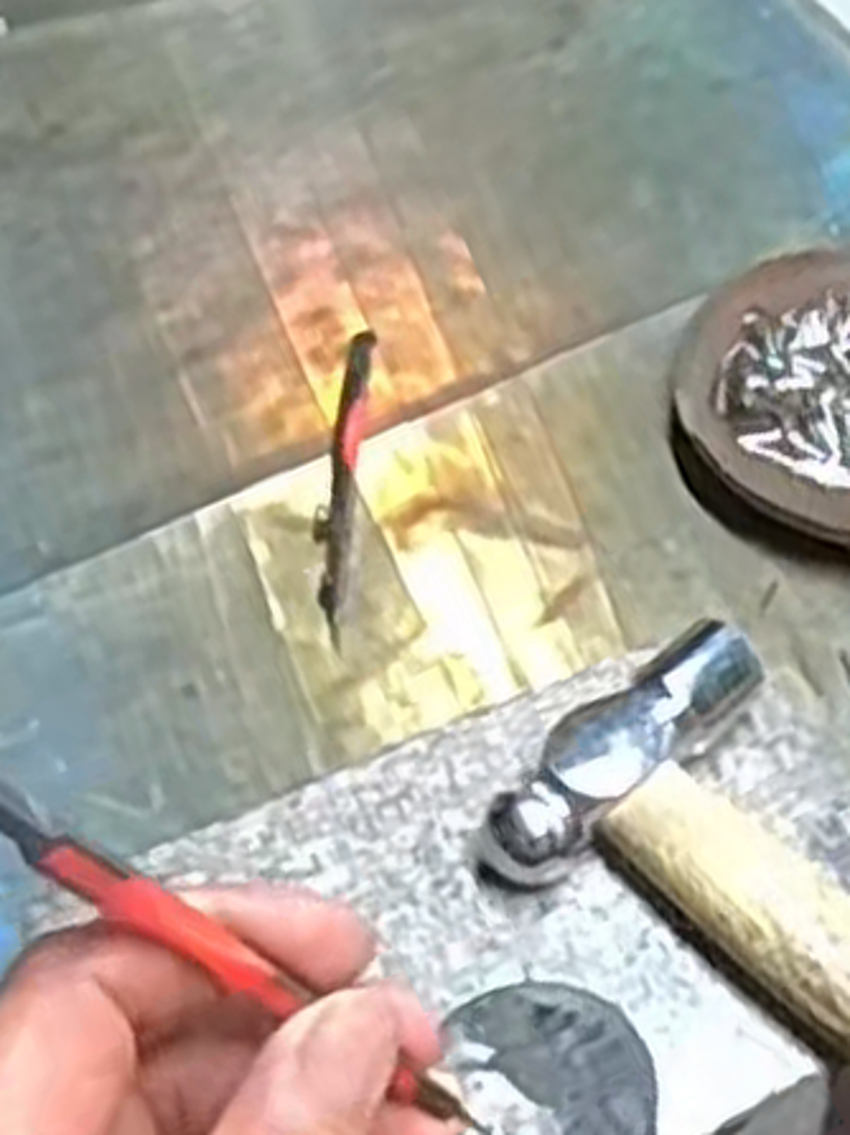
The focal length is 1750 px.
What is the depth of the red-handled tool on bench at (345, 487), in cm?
45.8
